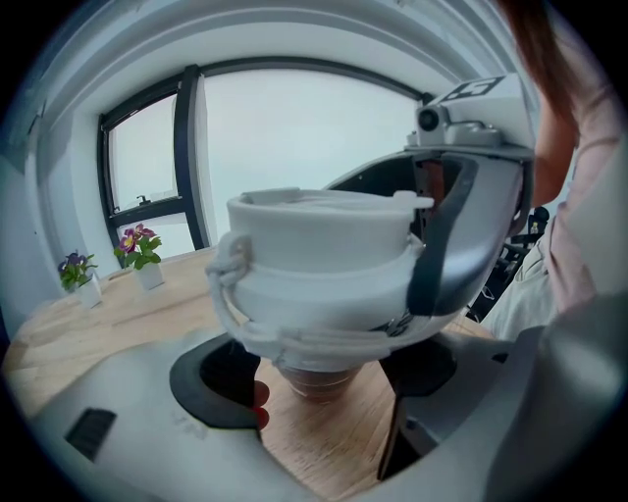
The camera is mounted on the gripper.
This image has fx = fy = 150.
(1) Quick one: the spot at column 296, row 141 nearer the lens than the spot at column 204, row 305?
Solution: No
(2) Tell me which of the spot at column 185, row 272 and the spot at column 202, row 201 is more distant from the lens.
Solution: The spot at column 202, row 201
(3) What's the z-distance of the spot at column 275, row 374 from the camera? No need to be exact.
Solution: 6 in
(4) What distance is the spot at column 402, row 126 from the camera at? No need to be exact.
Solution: 33 in
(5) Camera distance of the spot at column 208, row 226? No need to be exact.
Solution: 34 in
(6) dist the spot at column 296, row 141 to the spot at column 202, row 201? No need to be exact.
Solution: 28 in
